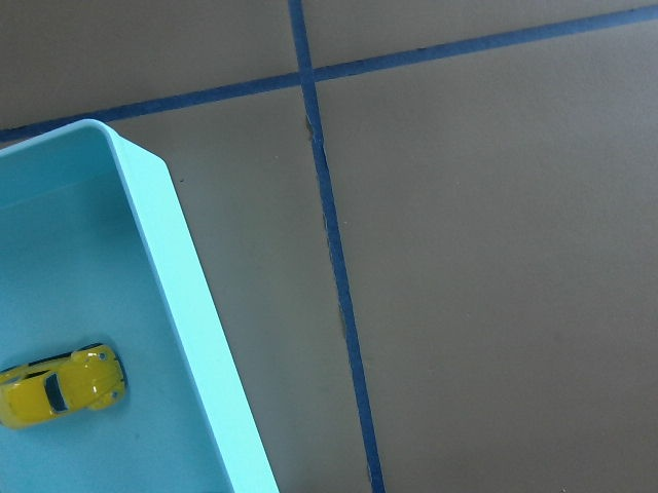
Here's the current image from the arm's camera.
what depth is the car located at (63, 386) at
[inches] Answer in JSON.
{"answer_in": 13.8}
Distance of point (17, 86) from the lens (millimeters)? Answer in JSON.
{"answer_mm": 367}
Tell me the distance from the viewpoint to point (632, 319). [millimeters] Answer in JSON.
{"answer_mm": 369}
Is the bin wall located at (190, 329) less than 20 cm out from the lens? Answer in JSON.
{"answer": false}
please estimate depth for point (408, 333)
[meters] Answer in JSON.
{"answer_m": 0.375}
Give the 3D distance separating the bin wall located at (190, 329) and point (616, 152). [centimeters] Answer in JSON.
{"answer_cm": 33.1}
